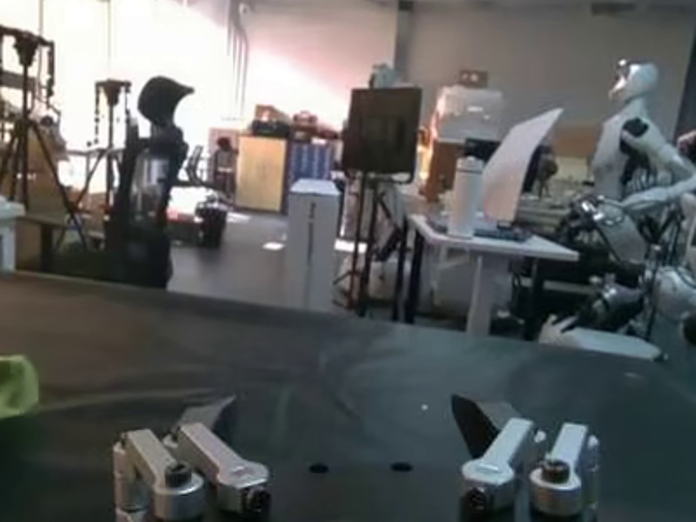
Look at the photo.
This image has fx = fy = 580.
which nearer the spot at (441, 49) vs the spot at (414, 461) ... spot at (414, 461)
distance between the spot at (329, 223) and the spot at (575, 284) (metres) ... 2.9
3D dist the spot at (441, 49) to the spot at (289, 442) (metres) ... 7.5
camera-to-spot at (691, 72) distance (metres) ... 7.4
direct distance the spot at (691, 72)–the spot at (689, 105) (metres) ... 0.4
